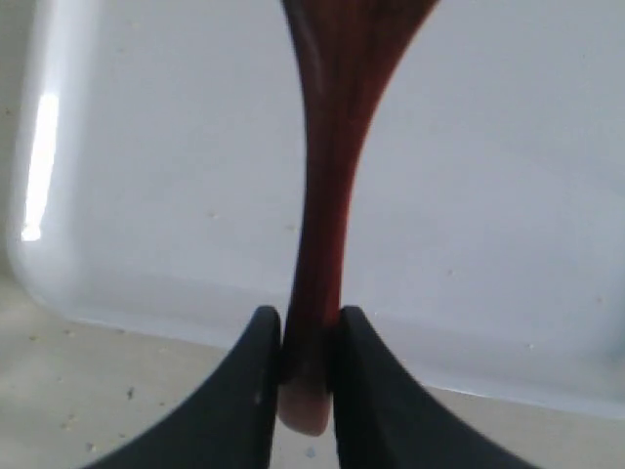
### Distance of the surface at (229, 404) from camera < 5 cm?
nope

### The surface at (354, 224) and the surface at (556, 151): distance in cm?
7.6 cm

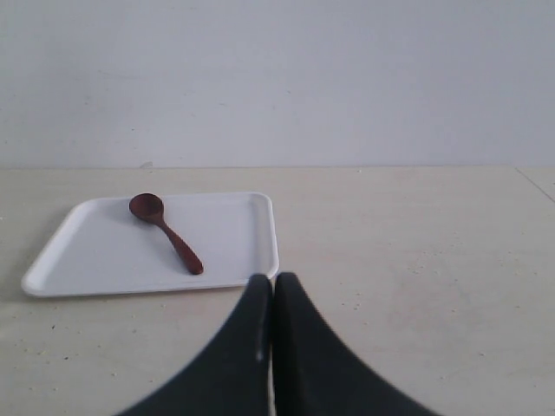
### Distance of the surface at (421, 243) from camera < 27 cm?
nope

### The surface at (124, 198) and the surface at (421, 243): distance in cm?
39.2 cm

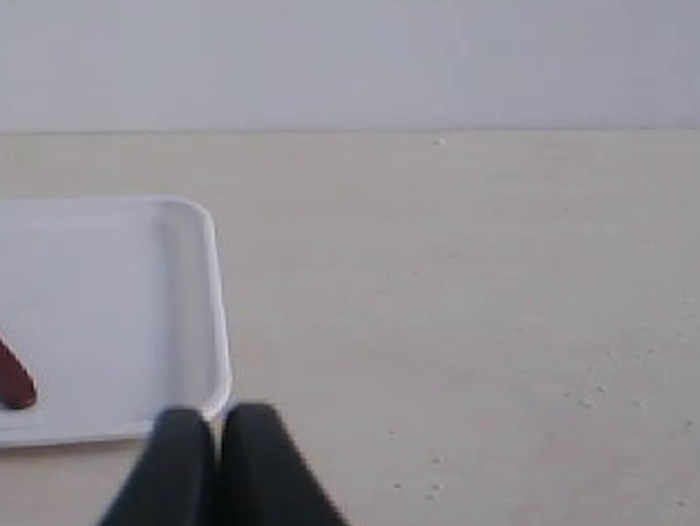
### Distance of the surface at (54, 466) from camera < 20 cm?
nope

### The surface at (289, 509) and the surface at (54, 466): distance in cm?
34.9 cm

